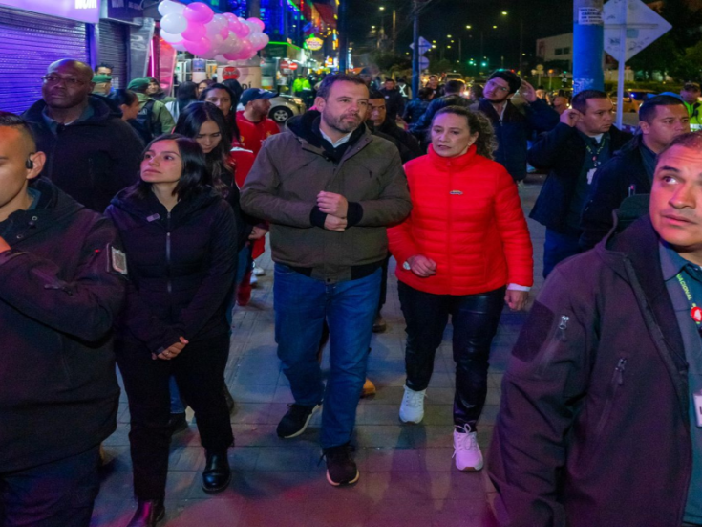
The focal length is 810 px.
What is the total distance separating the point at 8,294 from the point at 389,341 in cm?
472

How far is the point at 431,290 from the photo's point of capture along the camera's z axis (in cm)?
455

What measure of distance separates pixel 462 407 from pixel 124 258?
2.36 meters

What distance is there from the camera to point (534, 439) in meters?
2.15

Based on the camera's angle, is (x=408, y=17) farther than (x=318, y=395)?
Yes

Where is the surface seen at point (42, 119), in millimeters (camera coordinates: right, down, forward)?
(-1921, -898, 5082)

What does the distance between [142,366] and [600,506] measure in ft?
7.86

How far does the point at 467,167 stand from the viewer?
14.6 ft

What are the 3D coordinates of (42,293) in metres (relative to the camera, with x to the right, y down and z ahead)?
(-0.93, 0.09, 2.46)

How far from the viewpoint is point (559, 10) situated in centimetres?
7712

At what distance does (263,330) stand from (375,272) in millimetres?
2867

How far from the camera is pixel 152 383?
3.87 m

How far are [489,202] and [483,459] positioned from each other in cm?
148

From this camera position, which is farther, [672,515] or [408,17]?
[408,17]

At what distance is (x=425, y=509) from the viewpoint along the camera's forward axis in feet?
13.5

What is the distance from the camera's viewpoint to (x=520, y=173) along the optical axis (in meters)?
8.22

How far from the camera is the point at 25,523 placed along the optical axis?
2720 mm

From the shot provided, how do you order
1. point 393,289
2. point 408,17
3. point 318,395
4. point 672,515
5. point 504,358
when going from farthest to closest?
1. point 408,17
2. point 393,289
3. point 504,358
4. point 318,395
5. point 672,515

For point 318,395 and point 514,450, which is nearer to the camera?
point 514,450

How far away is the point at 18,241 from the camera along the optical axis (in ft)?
8.66

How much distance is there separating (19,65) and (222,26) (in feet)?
25.5

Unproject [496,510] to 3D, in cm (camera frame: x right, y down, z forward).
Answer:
(40, 68, 225)

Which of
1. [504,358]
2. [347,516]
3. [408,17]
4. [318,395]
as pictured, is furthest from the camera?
[408,17]
